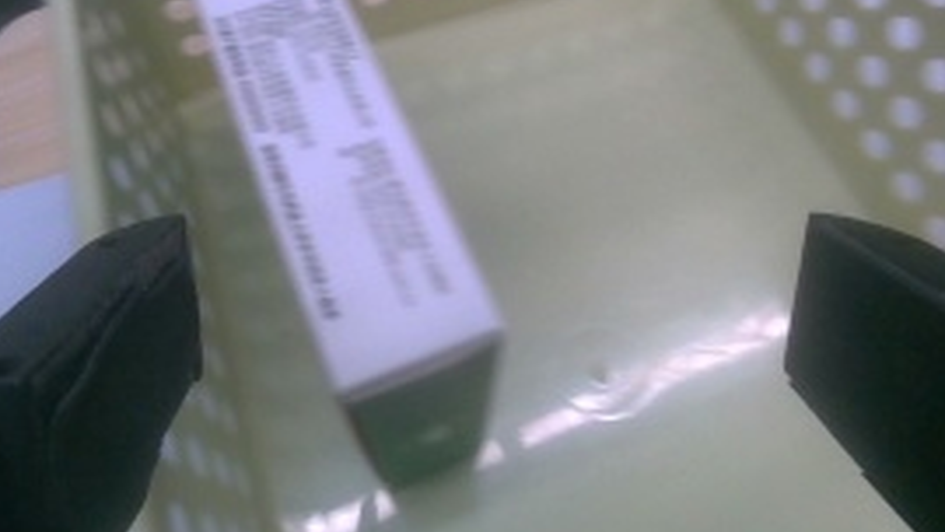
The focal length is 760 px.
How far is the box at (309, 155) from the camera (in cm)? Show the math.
Real span ≈ 2.8 cm
Edges: (256, 177), (402, 119)
Span in the image = √((402 − 256)² + (177 − 119)²) = 157 px
Distance = focal length × real span ÷ span in the image = 760 × 2.8 ÷ 157 = 13.6 cm
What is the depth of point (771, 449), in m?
0.197
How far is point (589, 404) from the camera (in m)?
0.205
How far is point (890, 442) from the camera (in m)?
0.080
